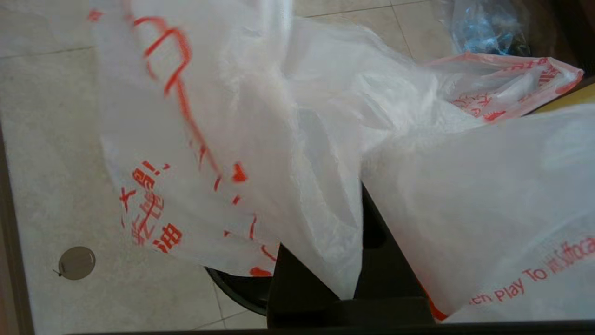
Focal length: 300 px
If you stretched a string from pixel (473, 95) straight to pixel (79, 260), how long would it be? Give it in centimeters. Use a full sentence.

A string stretched from pixel (473, 95) to pixel (79, 260) would measure 80.2 cm.

Report the depth value at pixel (79, 260). Give it in centimeters. Use a full sentence.

As far as I can tell, pixel (79, 260) is 56.1 cm from the camera.

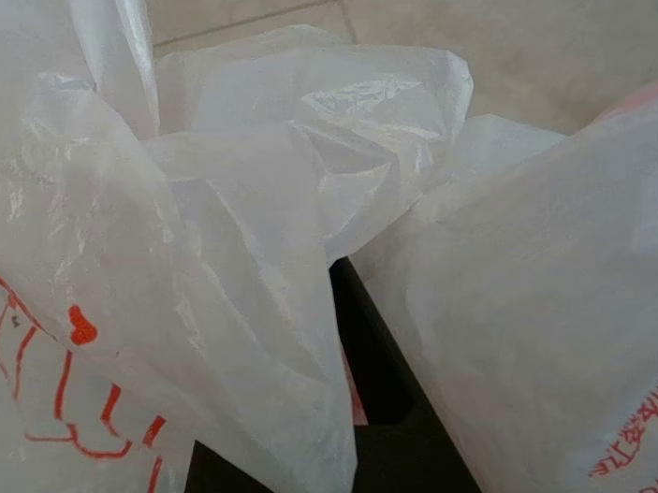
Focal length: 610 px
If you stretched a string from pixel (523, 23) straight to pixel (537, 47), how long would it be? Give it in centimeters. Use a full sentence.

A string stretched from pixel (523, 23) to pixel (537, 47) would measure 2.9 cm.

Report the depth value at pixel (560, 116). Give it in centimeters. Use a full sentence.

As far as I can tell, pixel (560, 116) is 63.3 cm from the camera.

